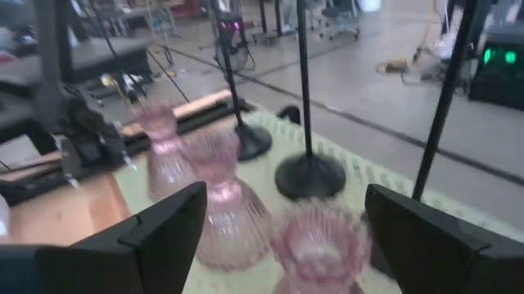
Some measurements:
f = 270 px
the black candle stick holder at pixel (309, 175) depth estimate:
0.242 m.
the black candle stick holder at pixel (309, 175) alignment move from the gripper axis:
Right: 0.032 m and down: 0.052 m.
